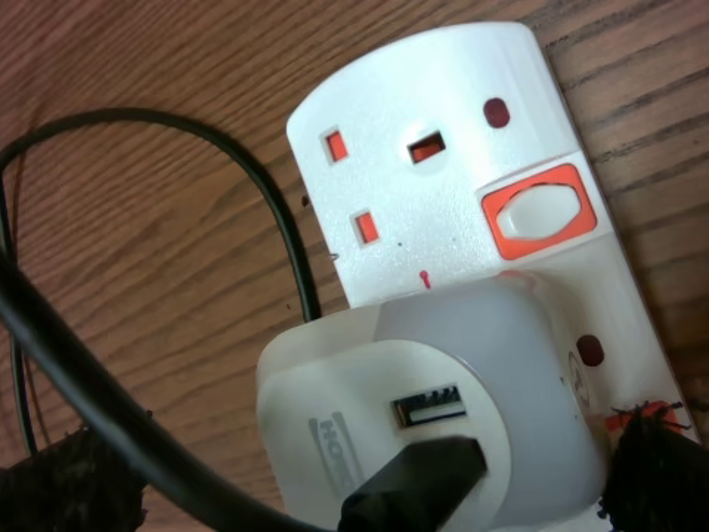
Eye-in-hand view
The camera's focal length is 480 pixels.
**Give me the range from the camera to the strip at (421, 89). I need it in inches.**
It's 4.3in away.

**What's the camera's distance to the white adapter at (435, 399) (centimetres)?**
Looks like 7.9cm.

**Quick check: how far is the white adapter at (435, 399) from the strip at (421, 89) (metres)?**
It comes to 0.069m.

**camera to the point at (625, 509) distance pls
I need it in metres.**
0.089m or so.

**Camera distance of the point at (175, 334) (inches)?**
Close to 7.9in.

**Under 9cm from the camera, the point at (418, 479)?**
Yes

